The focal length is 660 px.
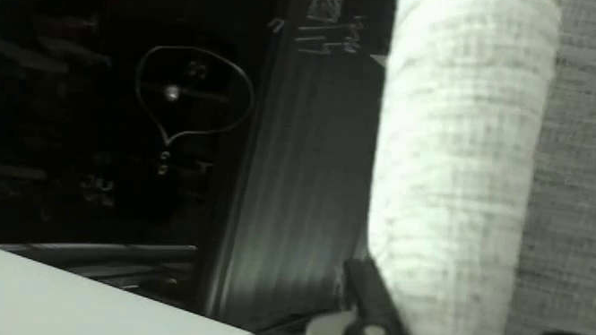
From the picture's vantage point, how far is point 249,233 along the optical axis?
4.016ft

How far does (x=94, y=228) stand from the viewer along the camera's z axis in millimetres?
1341

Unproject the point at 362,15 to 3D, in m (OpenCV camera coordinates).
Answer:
(0.113, -0.270, 1.214)

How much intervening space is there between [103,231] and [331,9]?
0.631 meters

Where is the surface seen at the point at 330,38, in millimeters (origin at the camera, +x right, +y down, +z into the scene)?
(57, -233, 1227)

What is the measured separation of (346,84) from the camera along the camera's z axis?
1206 mm

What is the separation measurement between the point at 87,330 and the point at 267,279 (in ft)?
1.335

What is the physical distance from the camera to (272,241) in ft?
3.963

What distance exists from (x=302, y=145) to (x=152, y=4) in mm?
457

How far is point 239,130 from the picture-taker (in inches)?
49.59

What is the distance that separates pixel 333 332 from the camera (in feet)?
0.442

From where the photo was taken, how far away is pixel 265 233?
121.4cm

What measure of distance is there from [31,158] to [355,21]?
2.486ft

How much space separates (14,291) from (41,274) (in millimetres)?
78

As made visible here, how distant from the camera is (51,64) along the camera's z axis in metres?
1.438

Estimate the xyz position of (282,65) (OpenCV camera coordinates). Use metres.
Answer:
(-0.030, -0.189, 1.250)

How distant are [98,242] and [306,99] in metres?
0.522

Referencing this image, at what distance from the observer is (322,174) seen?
47.12 inches
